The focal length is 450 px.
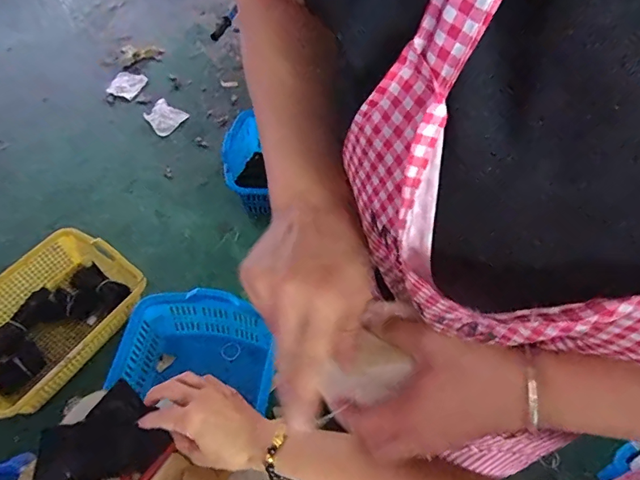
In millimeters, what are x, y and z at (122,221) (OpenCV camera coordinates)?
(-684, -64, 1555)

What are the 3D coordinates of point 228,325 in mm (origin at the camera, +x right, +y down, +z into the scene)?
(-266, 250, 1299)

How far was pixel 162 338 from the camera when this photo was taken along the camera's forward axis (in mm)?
1315

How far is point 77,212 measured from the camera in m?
1.549

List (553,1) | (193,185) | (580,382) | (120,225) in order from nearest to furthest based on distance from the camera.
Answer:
(553,1)
(580,382)
(120,225)
(193,185)

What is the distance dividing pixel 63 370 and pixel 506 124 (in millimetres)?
1320

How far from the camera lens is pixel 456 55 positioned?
178mm

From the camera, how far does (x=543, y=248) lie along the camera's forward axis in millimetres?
203

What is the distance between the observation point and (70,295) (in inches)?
55.62

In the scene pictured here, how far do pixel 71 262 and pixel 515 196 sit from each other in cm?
149.6

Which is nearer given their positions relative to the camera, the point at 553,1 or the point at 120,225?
the point at 553,1

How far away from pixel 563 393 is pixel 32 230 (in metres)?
1.707

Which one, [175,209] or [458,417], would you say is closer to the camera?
[458,417]

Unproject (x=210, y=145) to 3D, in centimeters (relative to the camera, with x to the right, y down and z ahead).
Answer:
(-44.2, -37.9, 182.4)

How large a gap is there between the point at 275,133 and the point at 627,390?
10.84 inches

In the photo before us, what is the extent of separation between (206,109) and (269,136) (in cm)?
174.2

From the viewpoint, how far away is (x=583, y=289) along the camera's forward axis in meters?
0.200

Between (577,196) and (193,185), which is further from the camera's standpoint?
(193,185)

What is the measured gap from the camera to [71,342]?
1355mm

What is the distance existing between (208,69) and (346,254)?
2.087 meters

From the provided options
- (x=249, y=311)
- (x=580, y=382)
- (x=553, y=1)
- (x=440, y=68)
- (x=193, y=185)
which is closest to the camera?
(x=553, y=1)

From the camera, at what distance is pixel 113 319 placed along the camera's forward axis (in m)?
1.259

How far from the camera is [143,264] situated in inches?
55.70
